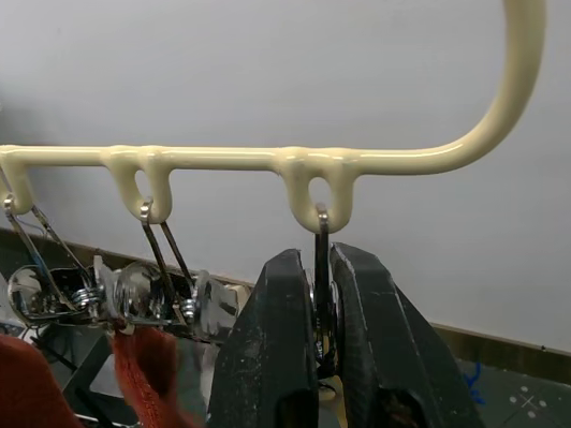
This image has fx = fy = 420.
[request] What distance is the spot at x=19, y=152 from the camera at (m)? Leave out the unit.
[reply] 0.119
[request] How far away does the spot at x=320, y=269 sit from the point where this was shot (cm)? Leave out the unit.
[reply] 9.5
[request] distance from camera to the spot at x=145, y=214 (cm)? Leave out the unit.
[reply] 11.7
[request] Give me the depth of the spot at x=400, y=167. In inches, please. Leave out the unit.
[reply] 3.7
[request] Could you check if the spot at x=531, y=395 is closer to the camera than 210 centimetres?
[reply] yes
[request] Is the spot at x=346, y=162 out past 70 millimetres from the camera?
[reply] yes
